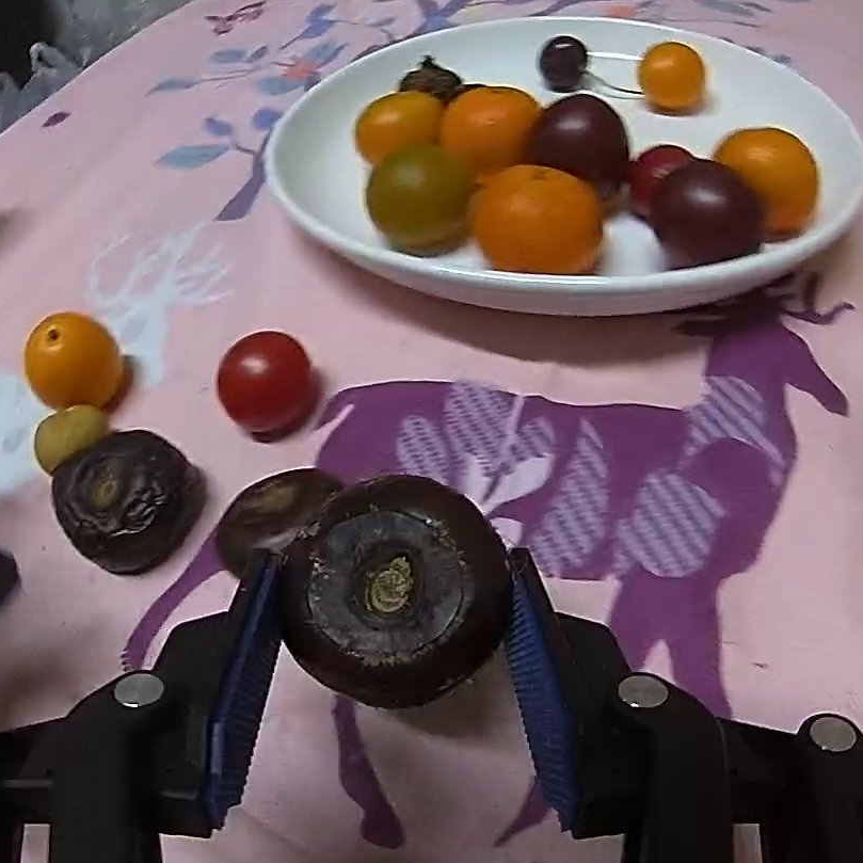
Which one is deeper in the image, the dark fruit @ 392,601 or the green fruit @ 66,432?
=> The green fruit
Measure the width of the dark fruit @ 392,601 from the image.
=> About 42 mm
